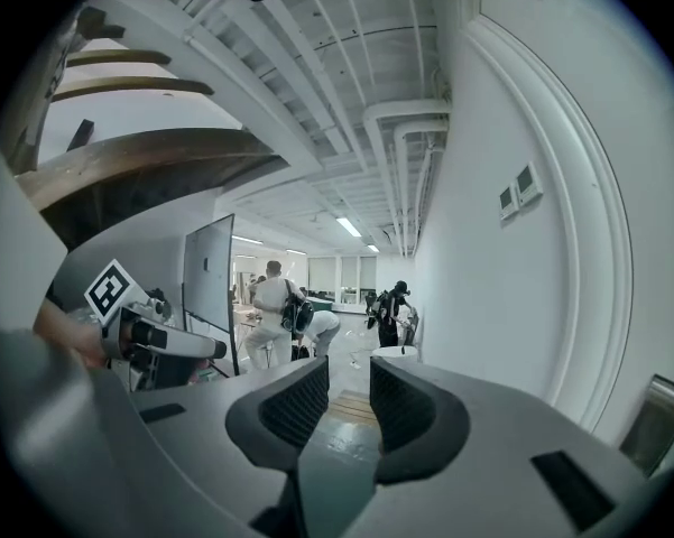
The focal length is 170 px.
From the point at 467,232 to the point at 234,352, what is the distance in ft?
5.592

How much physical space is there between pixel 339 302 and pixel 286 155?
11.990ft

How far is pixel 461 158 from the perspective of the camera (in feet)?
2.178

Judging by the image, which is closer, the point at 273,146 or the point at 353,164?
the point at 273,146

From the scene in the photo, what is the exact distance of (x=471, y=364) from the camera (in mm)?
544

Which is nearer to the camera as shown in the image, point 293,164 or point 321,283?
point 293,164

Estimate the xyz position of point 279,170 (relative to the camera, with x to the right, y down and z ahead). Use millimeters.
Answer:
(-600, -1025, 1593)

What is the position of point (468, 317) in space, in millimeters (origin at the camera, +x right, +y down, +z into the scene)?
(631, 233, 671)

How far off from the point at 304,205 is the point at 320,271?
6.624 ft

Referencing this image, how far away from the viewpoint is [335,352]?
10.612ft

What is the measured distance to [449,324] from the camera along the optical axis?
1.020 metres

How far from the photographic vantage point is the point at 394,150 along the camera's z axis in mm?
1154

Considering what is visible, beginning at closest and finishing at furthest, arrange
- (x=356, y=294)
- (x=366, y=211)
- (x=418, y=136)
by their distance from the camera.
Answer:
1. (x=418, y=136)
2. (x=366, y=211)
3. (x=356, y=294)

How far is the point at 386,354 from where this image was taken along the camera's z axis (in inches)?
88.28

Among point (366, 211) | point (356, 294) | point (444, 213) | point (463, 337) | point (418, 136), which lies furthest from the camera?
point (356, 294)

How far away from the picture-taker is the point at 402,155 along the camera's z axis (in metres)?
1.127

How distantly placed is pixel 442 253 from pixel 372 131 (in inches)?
44.23

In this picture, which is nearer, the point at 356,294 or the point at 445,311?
the point at 445,311

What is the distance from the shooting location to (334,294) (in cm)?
441.5

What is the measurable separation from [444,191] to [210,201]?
276.5cm

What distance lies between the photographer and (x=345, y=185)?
7.230 ft

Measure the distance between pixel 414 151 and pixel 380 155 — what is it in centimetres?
32.6

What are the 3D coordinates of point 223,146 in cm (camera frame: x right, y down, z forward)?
(-74.6, -80.8, 86.0)
